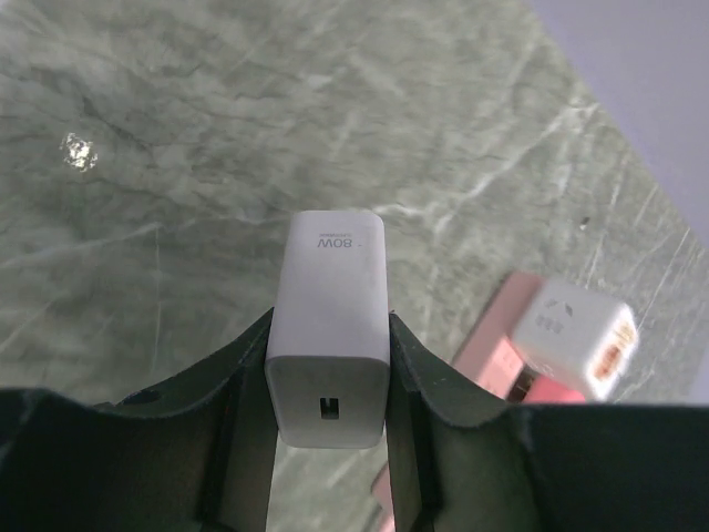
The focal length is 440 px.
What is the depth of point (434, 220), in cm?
27.8
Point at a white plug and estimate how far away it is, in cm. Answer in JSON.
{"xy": [328, 340], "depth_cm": 10.8}
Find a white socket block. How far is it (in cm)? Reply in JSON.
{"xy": [574, 335], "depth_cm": 27.4}
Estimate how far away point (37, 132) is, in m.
0.150
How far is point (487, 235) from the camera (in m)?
0.315
